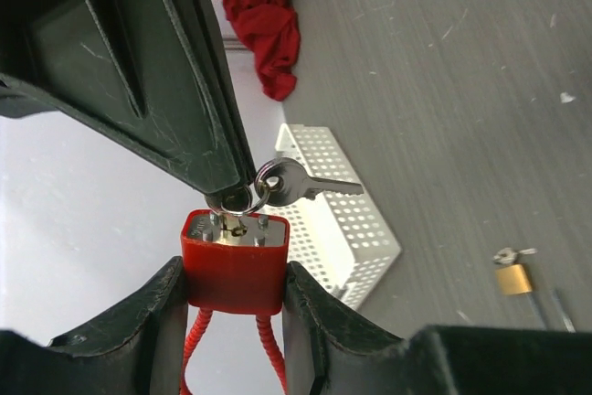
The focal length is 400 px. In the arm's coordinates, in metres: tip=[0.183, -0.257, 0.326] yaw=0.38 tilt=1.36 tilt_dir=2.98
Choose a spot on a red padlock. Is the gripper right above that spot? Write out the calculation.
Red padlock: pixel (235, 264)
Going straight down, the gripper lands: right of the picture
Offset right in the picture ≈ 0.024 m (measured in the arm's xy plane; from this camera angle, the point appears left of the landing spot)
Offset up in the picture ≈ 0.013 m
Picture right, in the arm's axes = (cos(yaw), sin(yaw)) = (cos(0.38), sin(0.38)) = (0.929, 0.371)
Picture up, in the arm's axes = (-sin(yaw), cos(yaw)) = (-0.371, 0.929)
Move = offset right × picture right + offset up × picture up = 0.024 × (0.929, 0.371) + 0.013 × (-0.371, 0.929) = (0.017, 0.021) m
Goal = tip + move = (0.183, -0.257) + (0.017, 0.021) = (0.200, -0.236) m
Length of the move = √(0.017² + 0.021²) = 0.027 m
Lined up (within 0.02 m)? 0.027 ≥ 0.02, so no
